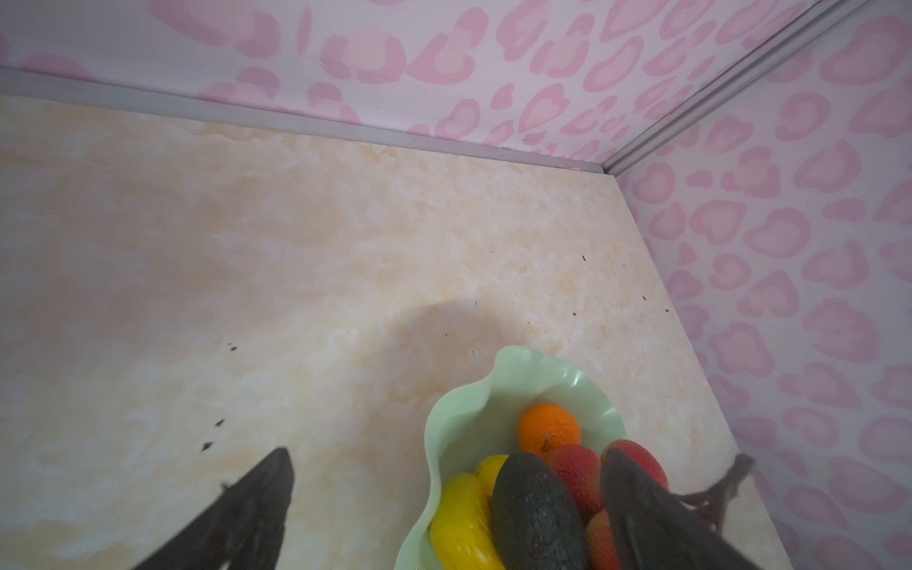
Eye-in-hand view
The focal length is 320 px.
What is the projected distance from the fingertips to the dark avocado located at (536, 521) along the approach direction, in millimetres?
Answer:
39 millimetres
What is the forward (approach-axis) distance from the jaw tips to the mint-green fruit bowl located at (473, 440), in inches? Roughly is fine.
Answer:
5 inches
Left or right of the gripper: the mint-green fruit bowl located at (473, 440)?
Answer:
right
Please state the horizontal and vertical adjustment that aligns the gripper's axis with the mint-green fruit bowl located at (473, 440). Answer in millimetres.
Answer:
right 25 millimetres, then down 135 millimetres
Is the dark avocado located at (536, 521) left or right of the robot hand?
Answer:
right
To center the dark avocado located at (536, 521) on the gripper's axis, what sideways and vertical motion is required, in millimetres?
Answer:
right 51 millimetres, then down 99 millimetres
